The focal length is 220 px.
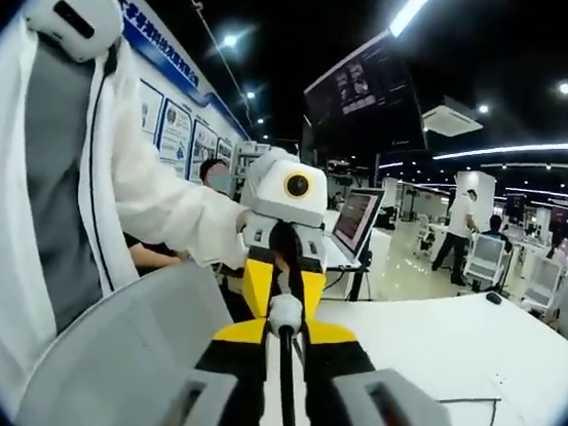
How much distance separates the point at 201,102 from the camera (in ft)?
7.855

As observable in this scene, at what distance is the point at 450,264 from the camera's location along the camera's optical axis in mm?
3100

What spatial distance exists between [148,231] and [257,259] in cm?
24.1

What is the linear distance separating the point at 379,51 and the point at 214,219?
0.626 m

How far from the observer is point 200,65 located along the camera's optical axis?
7.151 ft

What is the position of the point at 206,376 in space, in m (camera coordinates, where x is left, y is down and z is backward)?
(0.026, 0.054, -0.054)

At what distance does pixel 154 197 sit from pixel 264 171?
0.189 metres

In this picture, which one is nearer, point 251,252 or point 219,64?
point 251,252

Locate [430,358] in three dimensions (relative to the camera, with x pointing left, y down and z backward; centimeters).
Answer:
(-36.5, 35.6, -35.2)

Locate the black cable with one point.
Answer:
(287, 393)

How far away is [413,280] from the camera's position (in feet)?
8.883

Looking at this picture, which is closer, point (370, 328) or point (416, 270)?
point (370, 328)

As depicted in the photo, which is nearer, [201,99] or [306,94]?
[306,94]

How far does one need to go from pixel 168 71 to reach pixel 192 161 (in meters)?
1.215

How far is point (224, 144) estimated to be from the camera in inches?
142.40

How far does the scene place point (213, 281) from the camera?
39.5cm

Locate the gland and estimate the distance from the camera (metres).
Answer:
(286, 310), 0.116 metres

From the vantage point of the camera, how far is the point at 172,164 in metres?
2.059

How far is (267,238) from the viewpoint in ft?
0.648
